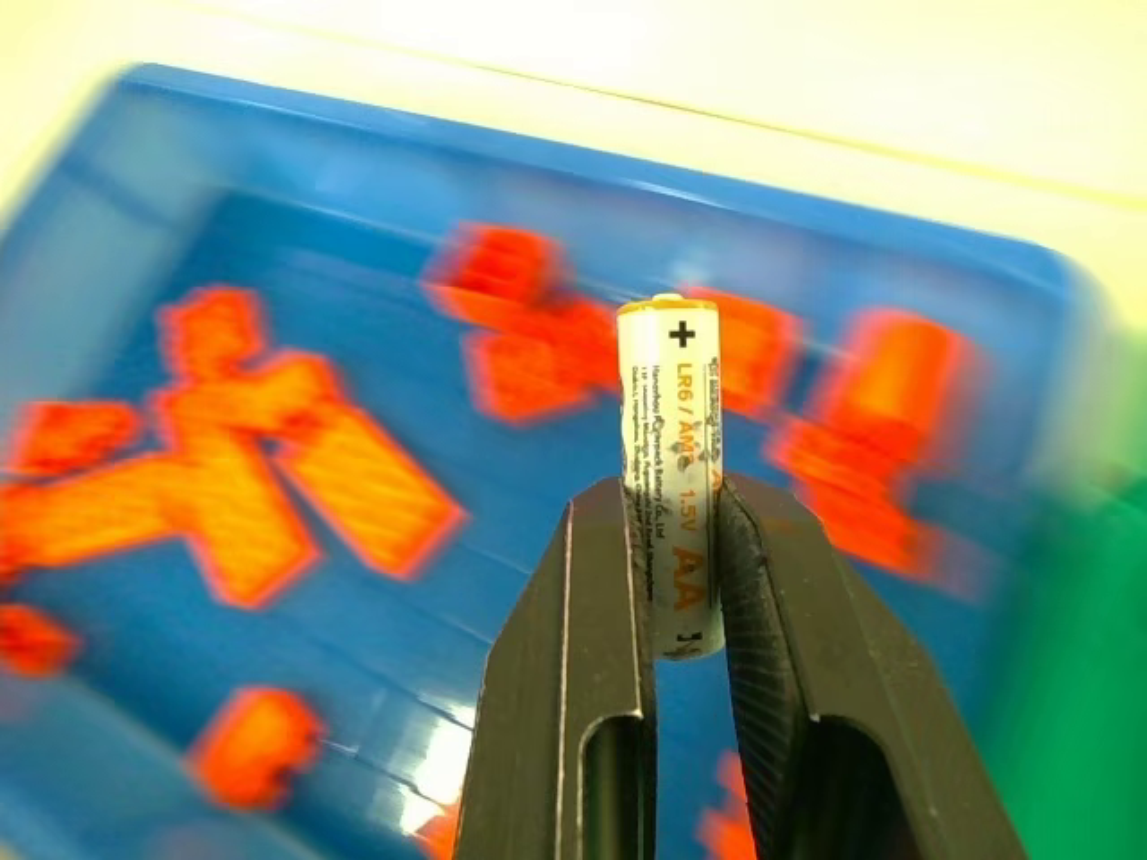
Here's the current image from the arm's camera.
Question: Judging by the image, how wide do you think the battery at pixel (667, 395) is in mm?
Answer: 12mm.

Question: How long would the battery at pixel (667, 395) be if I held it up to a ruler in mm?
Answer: 46mm.

